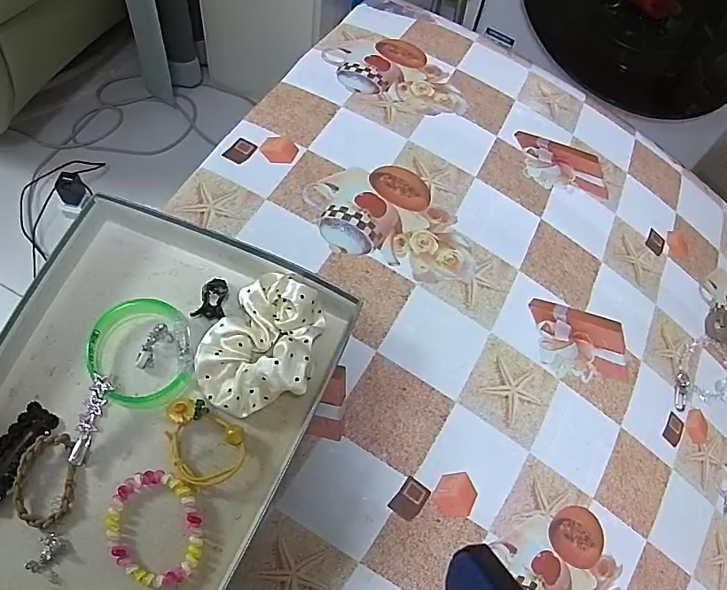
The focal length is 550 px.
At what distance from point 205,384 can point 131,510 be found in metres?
0.10

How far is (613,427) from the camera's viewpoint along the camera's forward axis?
391 mm

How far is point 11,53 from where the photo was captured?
0.77 metres

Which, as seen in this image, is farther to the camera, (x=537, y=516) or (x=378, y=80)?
(x=378, y=80)

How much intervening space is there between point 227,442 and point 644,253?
0.41 metres

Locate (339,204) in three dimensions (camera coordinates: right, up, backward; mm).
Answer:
(-17, 72, -431)

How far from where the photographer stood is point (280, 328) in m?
0.34

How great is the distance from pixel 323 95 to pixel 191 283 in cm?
22.5

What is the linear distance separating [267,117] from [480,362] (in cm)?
27.1

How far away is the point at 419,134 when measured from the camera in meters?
0.48

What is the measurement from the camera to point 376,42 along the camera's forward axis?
1.730 ft

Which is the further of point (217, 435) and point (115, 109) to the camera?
point (115, 109)

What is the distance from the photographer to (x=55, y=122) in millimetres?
1115

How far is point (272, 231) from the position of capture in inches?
16.16

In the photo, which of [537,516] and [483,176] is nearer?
[537,516]

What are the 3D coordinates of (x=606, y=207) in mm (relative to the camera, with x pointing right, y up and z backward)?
(237, 90, -484)

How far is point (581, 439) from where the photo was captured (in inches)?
15.04

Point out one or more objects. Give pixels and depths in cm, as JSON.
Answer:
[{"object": "counter", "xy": [538, 412], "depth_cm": 38.4}]
